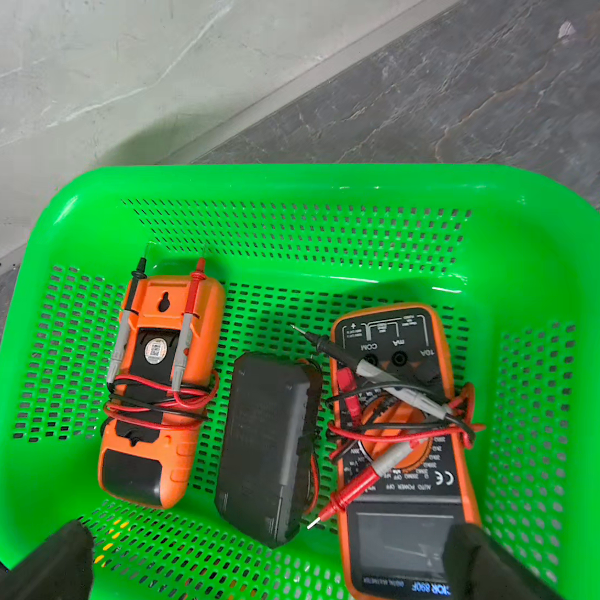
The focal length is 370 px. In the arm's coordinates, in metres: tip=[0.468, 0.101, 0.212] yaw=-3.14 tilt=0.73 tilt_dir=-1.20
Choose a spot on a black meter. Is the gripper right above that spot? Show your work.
Black meter: pixel (270, 447)
Where the gripper would land: (350, 463)
Offset right in the image ≈ -0.053 m
Offset up in the image ≈ 0.008 m
Image right, in the arm's axes = (cos(yaw), sin(yaw)) = (cos(-3.14), sin(-3.14)) = (-1.000, -0.002)
Image up, in the arm's axes = (-sin(yaw), cos(yaw)) = (0.002, -1.000)
Move = offset right · image right + offset up · image up = -0.053 · (-1.000, -0.002) + 0.008 · (0.002, -1.000) = (0.053, -0.008) m
New position = tip + move = (0.468, 0.101) + (0.053, -0.008) = (0.521, 0.093) m
Length of the move = √(0.053² + (-0.008)²) = 0.054 m
Lined up (within 0.02 m)? 0.054 ≥ 0.02, so no
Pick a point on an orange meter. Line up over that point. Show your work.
Orange meter: pixel (160, 383)
Where the gripper would land: (350, 463)
Offset right in the image ≈ -0.140 m
Offset up in the image ≈ 0.048 m
Image right, in the arm's axes = (cos(yaw), sin(yaw)) = (cos(-3.14), sin(-3.14)) = (-1.000, -0.002)
Image up, in the arm's axes = (-sin(yaw), cos(yaw)) = (0.002, -1.000)
Move = offset right · image right + offset up · image up = -0.140 · (-1.000, -0.002) + 0.048 · (0.002, -1.000) = (0.140, -0.048) m
New position = tip + move = (0.468, 0.101) + (0.140, -0.048) = (0.608, 0.053) m
Length of the move = √(0.140² + (-0.048)²) = 0.148 m
Lined up before moving (within 0.02 m)? 0.148 ≥ 0.02, so no
